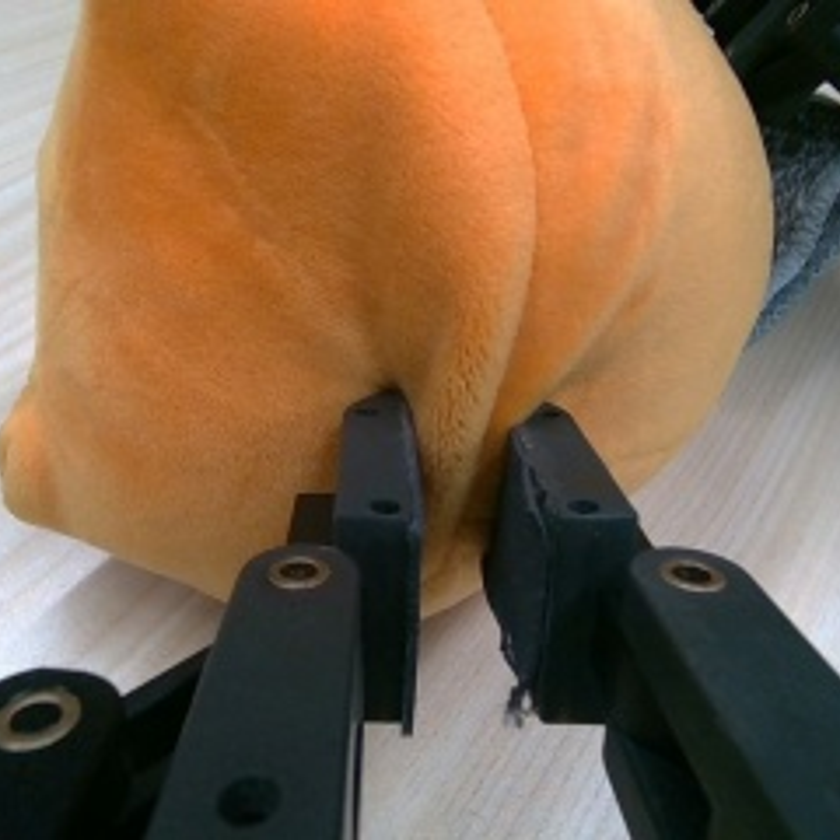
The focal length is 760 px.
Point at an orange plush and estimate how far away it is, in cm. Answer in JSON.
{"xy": [425, 197], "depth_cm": 8.7}
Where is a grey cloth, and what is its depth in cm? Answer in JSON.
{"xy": [831, 183], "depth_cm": 18.0}
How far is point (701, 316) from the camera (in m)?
0.105
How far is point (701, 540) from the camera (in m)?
0.174
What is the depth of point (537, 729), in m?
0.143
